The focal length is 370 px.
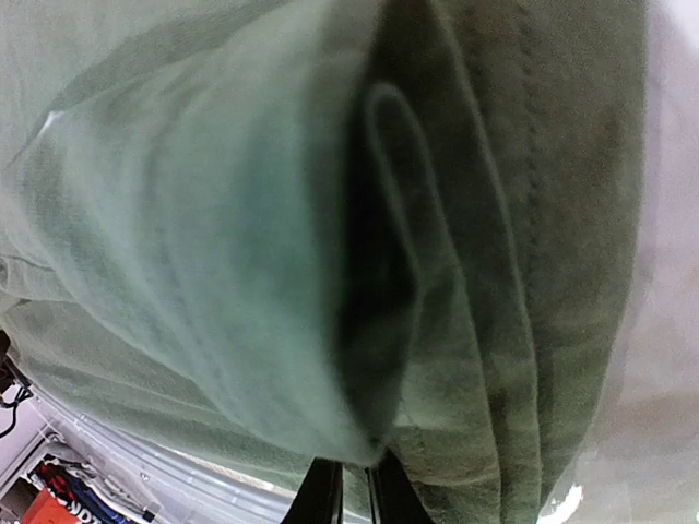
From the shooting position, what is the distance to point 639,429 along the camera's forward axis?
6.3 cm

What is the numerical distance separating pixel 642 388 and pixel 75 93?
17.9 centimetres

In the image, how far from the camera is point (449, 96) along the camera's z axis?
5.1cm

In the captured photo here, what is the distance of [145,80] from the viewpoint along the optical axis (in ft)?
0.26

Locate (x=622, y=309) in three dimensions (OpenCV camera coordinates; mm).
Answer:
(48, 9, 54)

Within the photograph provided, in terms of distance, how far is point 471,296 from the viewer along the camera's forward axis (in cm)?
6.6

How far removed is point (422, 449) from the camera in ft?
0.28

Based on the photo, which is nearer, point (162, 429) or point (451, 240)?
point (451, 240)

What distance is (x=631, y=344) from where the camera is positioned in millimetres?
56

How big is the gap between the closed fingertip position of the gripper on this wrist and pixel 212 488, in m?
0.16

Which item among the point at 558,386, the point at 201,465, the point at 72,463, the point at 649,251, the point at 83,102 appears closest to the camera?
the point at 649,251

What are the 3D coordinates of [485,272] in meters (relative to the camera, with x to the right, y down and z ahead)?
(0.024, 0.002, 0.063)

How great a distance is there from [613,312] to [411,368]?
4.3cm

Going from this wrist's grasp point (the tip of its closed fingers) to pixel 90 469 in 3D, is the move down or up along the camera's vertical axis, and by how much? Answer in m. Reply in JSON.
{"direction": "down", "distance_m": 0.409}

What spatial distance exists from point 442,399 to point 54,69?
16.0 centimetres

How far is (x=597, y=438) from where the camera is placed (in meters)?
0.07

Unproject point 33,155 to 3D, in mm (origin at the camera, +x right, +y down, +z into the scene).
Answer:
(-122, -40, 102)

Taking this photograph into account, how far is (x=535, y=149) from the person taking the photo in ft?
0.17

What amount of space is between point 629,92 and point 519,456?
8.4 centimetres

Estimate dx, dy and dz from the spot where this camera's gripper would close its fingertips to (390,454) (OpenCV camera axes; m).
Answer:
(0.008, -0.007, -0.013)

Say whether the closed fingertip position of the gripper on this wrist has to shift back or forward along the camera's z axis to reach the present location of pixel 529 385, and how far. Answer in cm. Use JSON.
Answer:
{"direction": "back", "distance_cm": 2.3}

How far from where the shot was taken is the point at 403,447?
0.09 metres

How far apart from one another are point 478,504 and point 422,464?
0.096 feet

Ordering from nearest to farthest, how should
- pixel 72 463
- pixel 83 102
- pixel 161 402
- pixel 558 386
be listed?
pixel 558 386
pixel 83 102
pixel 161 402
pixel 72 463

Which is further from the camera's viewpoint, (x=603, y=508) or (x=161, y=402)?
(x=161, y=402)

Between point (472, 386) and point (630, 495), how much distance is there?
0.07 metres
